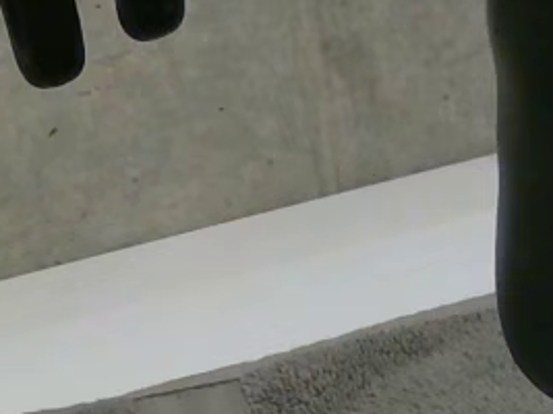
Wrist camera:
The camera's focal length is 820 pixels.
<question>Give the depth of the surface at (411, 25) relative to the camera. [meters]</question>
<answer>Close to 0.684 m.</answer>
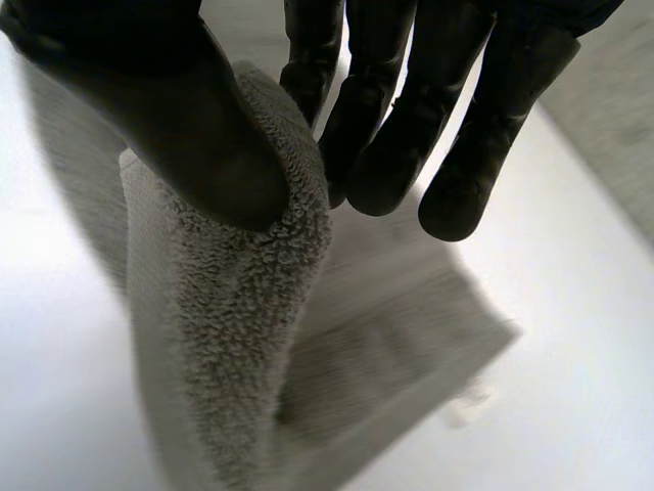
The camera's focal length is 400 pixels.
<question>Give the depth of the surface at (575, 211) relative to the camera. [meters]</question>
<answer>Close to 0.519 m.</answer>
